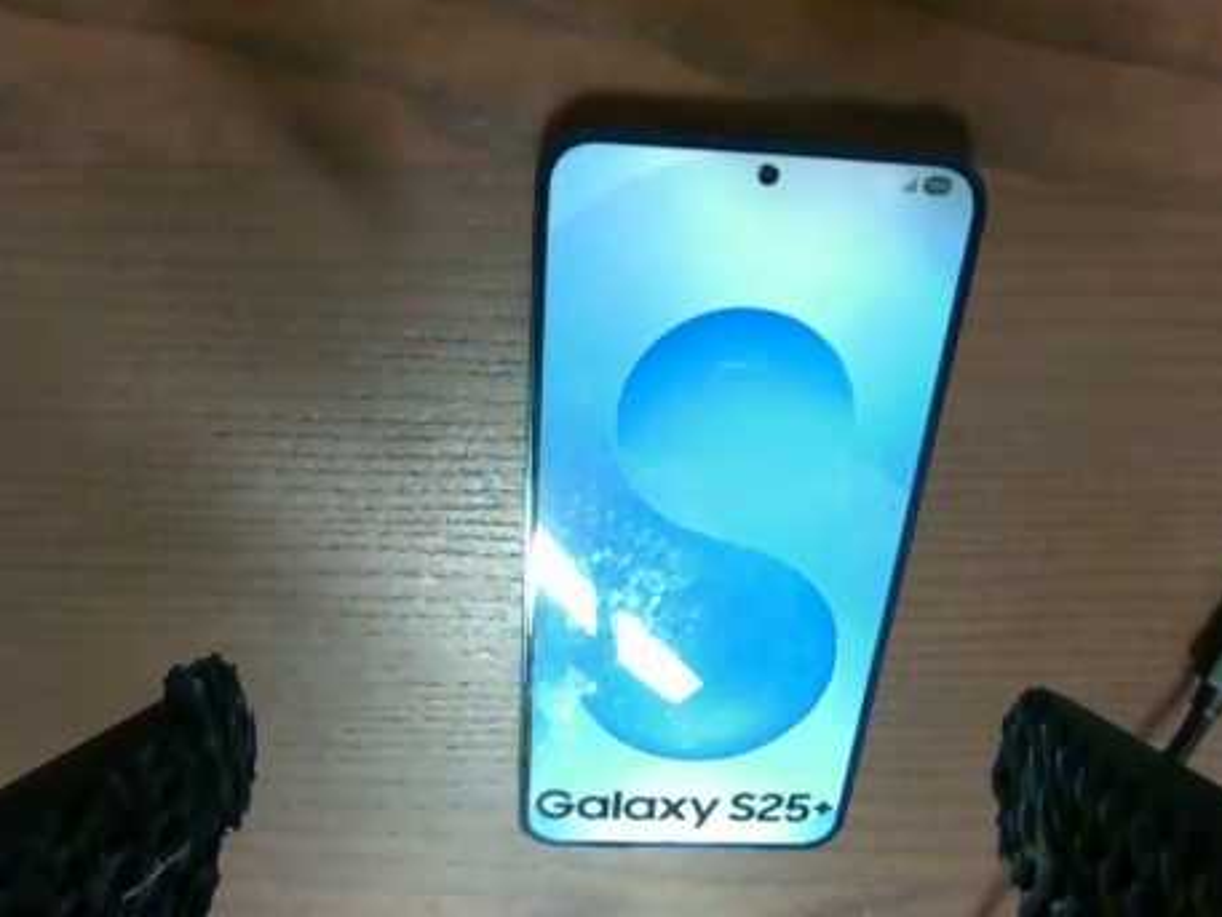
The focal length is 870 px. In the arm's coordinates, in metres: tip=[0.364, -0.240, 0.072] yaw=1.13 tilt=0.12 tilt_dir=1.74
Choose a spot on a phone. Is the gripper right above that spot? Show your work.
Phone: pixel (739, 437)
Where the gripper would land: (580, 474)
Offset right in the picture ≈ 0.029 m
Offset up in the picture ≈ 0.007 m
Picture right, in the arm's axes = (cos(yaw), sin(yaw)) = (cos(1.13), sin(1.13)) = (0.427, 0.904)
Picture up, in the arm's axes = (-sin(yaw), cos(yaw)) = (-0.904, 0.427)
Move = offset right × picture right + offset up × picture up = 0.029 × (0.427, 0.904) + 0.007 × (-0.904, 0.427) = (0.006, 0.029) m
Target = tip + move = (0.364, -0.240) + (0.006, 0.029) = (0.370, -0.211) m
Distance to move = √(0.006² + 0.029²) = 0.030 m
Lined up (within 0.02 m)? 0.030 ≥ 0.02, so no
